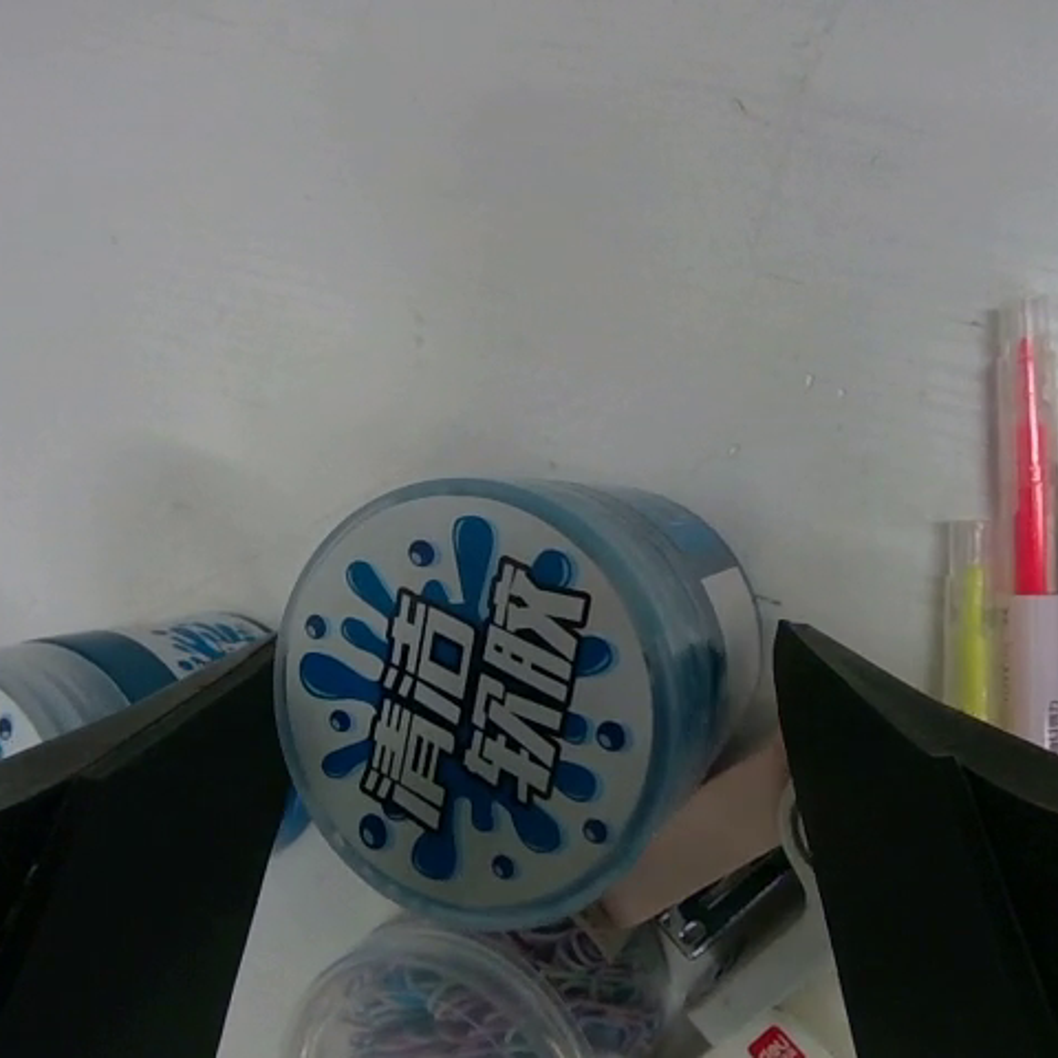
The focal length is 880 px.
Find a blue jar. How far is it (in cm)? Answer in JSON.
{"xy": [519, 662], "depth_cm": 11.9}
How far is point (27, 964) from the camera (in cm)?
7.4
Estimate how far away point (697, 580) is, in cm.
13.9
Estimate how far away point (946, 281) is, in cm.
16.2
